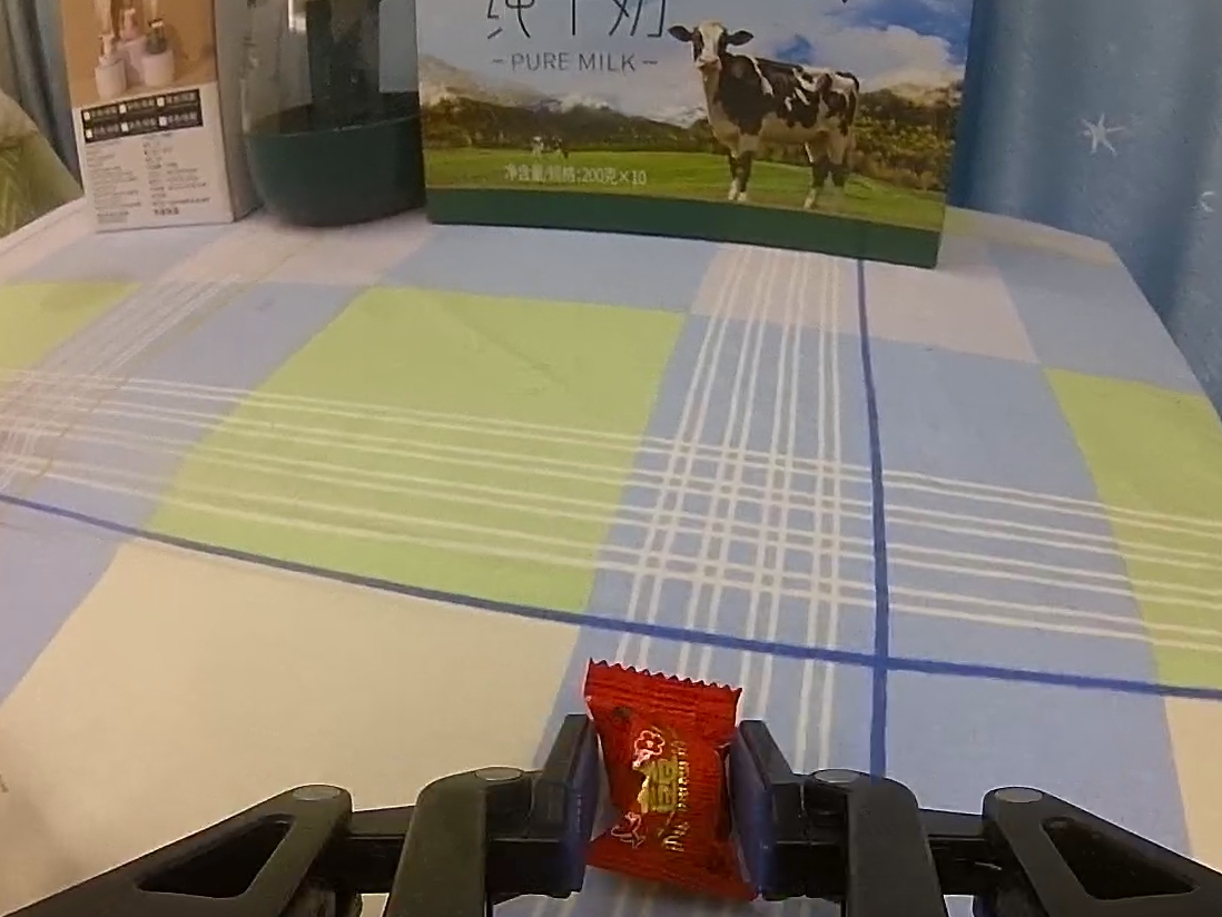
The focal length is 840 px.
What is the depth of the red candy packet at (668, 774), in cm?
14.5
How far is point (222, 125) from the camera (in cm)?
40.3
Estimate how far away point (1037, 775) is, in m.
0.166
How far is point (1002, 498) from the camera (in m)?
0.241
